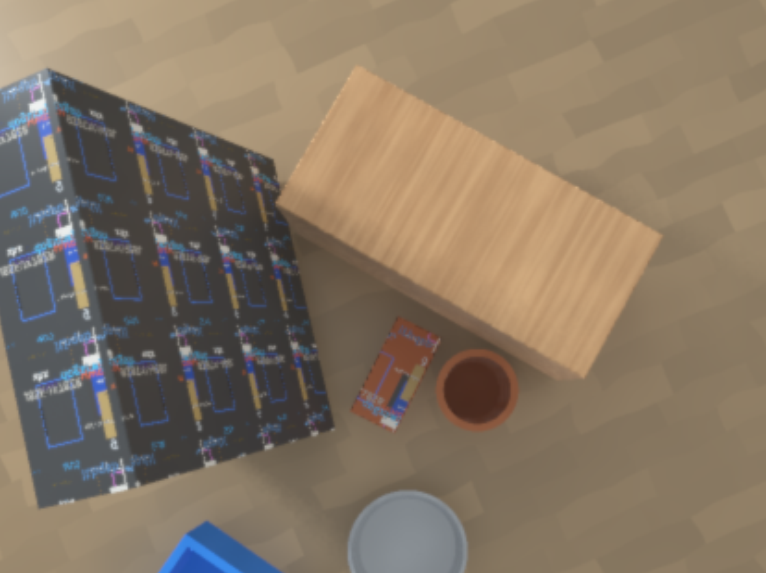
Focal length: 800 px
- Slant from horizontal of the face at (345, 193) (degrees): 0
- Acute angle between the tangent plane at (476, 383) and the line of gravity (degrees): 90
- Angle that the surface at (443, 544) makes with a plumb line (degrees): 90
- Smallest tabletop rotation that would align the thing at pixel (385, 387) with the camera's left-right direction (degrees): 63
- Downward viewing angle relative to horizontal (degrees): 82
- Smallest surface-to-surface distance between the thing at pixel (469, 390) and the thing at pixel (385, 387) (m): 0.009
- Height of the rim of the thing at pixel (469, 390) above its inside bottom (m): 0.044
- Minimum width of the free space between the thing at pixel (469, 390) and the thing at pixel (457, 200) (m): 0.008
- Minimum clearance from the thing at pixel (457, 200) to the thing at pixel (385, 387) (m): 0.013
